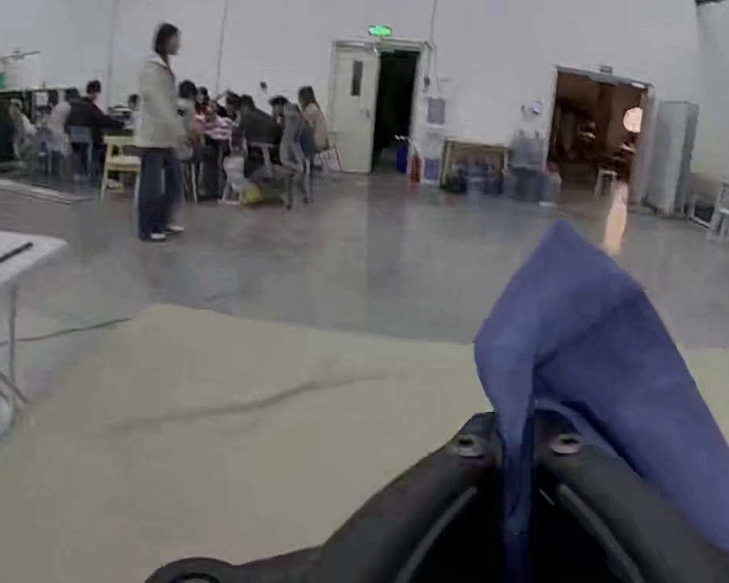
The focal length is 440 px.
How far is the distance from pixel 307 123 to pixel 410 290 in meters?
2.757

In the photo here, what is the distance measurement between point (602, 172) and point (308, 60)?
17.655 feet

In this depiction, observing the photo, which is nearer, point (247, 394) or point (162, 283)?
point (247, 394)

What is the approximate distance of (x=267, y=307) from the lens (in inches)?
106.02

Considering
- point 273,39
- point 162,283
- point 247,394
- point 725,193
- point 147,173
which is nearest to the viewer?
point 247,394

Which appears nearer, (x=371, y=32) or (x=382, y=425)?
(x=382, y=425)

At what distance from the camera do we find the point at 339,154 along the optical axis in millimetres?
6951

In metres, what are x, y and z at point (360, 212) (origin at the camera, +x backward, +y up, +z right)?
(-4.914, 0.860, -0.061)

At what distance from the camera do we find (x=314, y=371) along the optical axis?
1163 millimetres

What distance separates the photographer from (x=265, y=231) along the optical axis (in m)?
4.066

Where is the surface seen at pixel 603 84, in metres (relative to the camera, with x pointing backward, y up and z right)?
(-6.065, 3.462, 3.863)

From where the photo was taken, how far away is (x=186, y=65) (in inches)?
262.87

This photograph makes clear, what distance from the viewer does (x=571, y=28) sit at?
5.427 m

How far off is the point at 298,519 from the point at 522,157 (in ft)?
20.383

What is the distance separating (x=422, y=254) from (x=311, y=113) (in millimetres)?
2664

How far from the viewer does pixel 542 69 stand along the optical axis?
18.978 ft

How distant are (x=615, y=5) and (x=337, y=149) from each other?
16.647 ft

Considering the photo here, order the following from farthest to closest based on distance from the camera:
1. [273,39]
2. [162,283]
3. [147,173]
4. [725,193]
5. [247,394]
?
[273,39]
[725,193]
[147,173]
[162,283]
[247,394]

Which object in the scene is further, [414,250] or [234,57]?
[234,57]

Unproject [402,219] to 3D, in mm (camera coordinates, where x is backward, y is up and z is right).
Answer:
(-4739, 766, 396)

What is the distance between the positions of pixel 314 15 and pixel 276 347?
650.4 centimetres

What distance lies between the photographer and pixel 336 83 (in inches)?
256.19

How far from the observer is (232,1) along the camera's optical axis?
6163 mm
